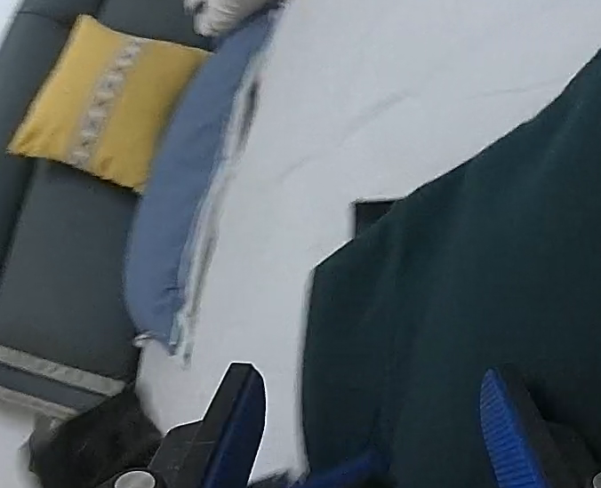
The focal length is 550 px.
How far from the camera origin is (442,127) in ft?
1.121

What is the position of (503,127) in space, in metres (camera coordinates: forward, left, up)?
(0.276, -0.108, 0.063)

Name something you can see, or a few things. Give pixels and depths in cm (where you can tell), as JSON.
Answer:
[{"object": "grey sofa", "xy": [63, 236]}, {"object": "yellow cushion", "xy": [109, 104], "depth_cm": 140.5}, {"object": "blue cloth", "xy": [188, 183]}]

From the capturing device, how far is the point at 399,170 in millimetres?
381

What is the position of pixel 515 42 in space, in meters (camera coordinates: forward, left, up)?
(0.286, -0.121, 0.118)

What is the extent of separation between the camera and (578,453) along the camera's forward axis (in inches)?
3.34

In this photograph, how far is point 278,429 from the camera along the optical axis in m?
0.462

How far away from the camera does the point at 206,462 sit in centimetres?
8.8

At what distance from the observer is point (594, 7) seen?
8.86 inches

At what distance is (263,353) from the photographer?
56.7cm

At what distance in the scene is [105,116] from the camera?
1405 mm
